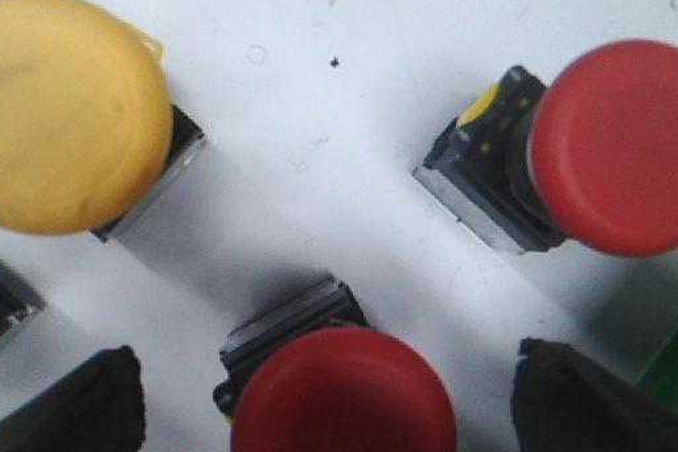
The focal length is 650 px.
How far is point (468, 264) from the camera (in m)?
0.19
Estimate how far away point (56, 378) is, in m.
0.17
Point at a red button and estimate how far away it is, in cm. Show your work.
Position in the image: (635, 139)
Edge pixels: (634, 40), (634, 255)
Span in pixels = 255 − 40 = 215 px
Physical span ≈ 3.8 cm
Depth = focal length × physical span / span in pixels = 650 × 3.8 / 215 = 11.5 cm
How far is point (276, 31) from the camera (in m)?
0.18
